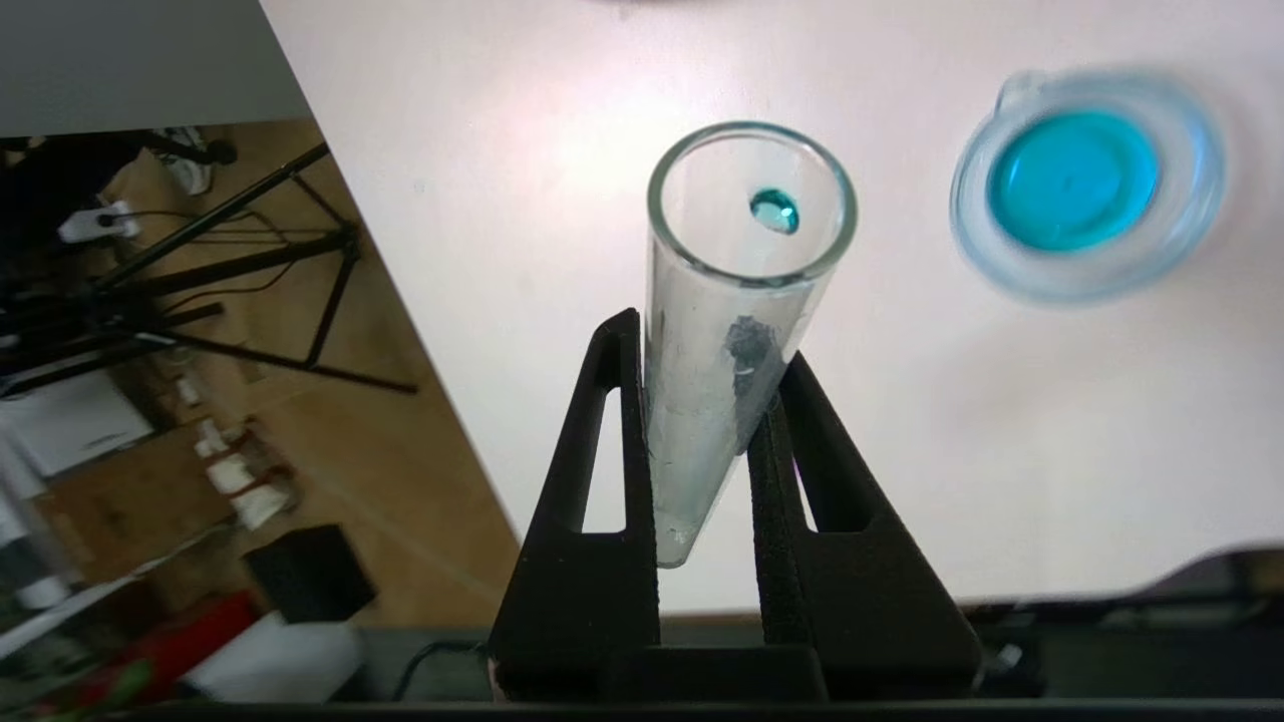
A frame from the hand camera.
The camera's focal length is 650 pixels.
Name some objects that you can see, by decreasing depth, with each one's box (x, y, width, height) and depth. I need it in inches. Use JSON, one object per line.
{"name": "black box", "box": [243, 524, 133, 99], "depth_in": 80.5}
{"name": "white power strip", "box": [58, 201, 82, 43], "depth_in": 78.4}
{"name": "cardboard box", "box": [33, 427, 200, 157], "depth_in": 77.3}
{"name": "shoe", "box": [155, 126, 57, 70], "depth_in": 70.5}
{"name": "glass dish", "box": [951, 70, 274, 232], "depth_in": 11.1}

